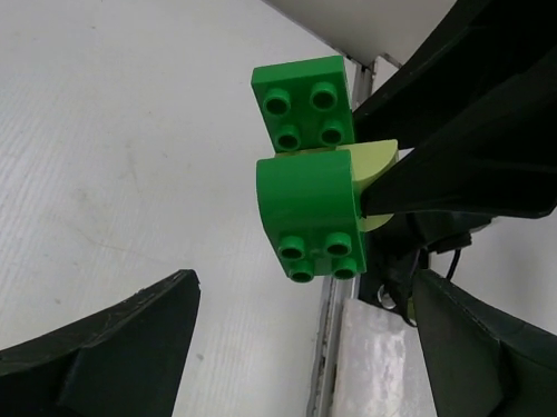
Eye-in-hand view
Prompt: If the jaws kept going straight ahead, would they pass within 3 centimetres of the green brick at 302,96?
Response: Nope.

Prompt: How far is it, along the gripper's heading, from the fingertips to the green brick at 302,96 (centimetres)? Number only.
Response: 4.6

